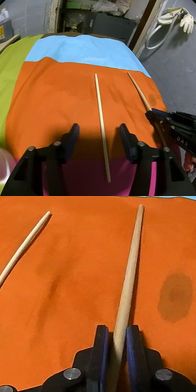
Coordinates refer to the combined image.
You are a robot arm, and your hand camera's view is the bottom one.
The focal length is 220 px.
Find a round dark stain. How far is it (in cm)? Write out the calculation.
Position in the image: (176, 298)
Opposite edges: (159, 295), (192, 300)
Apparent size = √((192 − 159)² + (300 − 295)²) = 33 px
Real size ≈ 2.1 cm
Depth = focal length × real size / apparent size = 220 × 2.1 / 33 = 14.0 cm
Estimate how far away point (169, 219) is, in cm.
16.4
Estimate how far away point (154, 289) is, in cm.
13.7
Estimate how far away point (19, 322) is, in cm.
14.0
